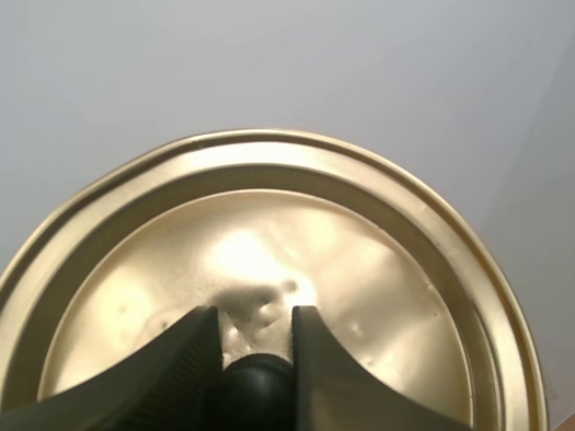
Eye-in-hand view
| the spot at pixel (183, 27) vs the spot at pixel (571, 389) farther | The spot at pixel (571, 389). |
| camera depth of the spot at pixel (248, 117) | 0.350 metres. |
| estimated depth of the spot at pixel (3, 39) | 0.287 metres. |
| the spot at pixel (358, 27) camera depth | 0.368 metres. |
| the spot at pixel (181, 4) camera range | 0.318 metres. |
| the spot at pixel (248, 117) / the spot at pixel (181, 4) distance | 0.096 metres. |
